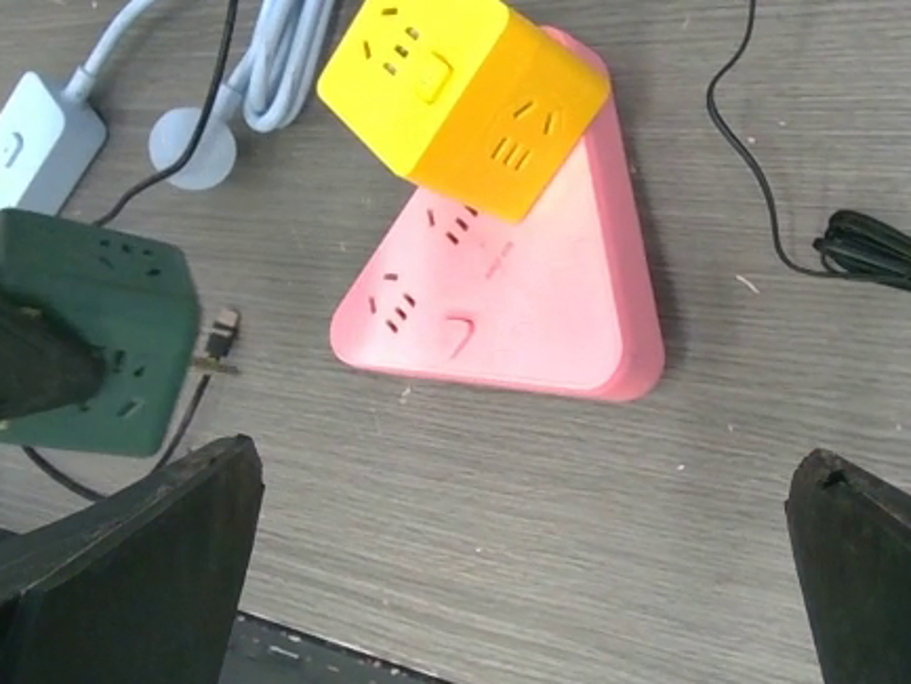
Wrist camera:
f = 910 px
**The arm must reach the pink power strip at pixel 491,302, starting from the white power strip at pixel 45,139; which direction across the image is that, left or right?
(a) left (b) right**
b

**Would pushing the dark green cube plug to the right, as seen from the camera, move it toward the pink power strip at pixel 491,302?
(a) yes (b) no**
a

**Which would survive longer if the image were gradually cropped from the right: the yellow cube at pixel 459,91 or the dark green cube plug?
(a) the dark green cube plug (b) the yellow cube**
a

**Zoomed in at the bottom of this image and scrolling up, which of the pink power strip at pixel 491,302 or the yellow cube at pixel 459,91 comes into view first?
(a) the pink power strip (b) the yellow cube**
a

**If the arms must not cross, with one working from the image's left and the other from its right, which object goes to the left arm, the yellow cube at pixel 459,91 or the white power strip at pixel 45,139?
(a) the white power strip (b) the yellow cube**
a

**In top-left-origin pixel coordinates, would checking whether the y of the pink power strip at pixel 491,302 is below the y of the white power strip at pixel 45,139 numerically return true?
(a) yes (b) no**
b

